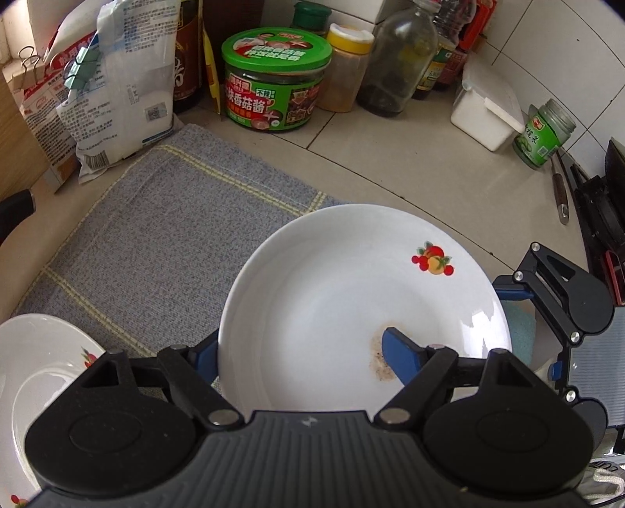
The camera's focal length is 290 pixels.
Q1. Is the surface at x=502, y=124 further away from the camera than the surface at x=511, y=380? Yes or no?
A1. yes

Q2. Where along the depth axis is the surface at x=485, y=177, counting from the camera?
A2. approx. 12.5 in

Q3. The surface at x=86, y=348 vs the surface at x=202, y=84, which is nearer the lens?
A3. the surface at x=86, y=348

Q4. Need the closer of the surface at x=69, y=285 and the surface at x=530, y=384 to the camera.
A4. the surface at x=530, y=384

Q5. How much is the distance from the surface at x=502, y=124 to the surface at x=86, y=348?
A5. approx. 19.5 in

